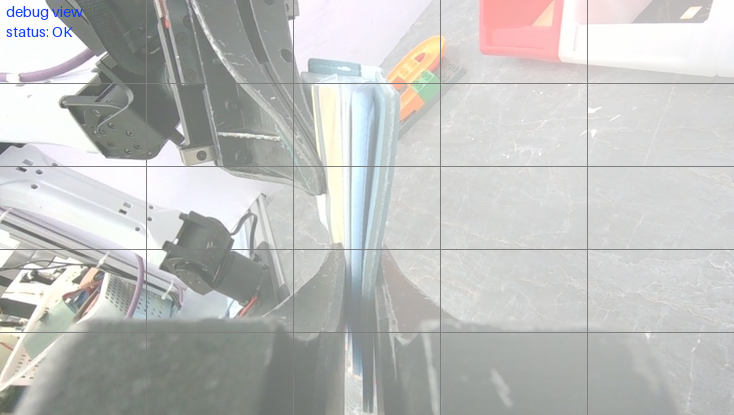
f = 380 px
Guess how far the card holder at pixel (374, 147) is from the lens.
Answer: roughly 9.0 cm
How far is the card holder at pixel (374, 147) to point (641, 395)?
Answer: roughly 7.0 cm
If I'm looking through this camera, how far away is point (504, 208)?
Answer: roughly 31.4 cm
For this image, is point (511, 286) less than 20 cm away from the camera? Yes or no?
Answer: no
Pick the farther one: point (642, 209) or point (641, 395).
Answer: point (642, 209)
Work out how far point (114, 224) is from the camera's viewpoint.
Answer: roughly 44.1 cm
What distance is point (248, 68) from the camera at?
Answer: roughly 18.7 cm
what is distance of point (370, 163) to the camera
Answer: roughly 9.2 cm
